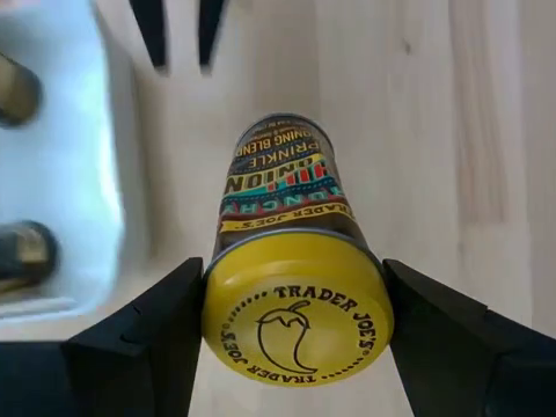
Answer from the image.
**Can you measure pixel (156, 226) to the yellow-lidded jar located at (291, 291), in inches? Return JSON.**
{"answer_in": 8.4}

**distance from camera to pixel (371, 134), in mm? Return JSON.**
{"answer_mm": 277}

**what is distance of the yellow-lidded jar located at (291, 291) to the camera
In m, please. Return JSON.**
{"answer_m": 0.082}

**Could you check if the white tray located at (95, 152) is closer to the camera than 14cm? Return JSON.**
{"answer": false}

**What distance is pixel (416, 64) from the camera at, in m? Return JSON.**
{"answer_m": 0.280}

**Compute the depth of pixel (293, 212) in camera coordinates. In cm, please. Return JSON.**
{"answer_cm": 10.0}

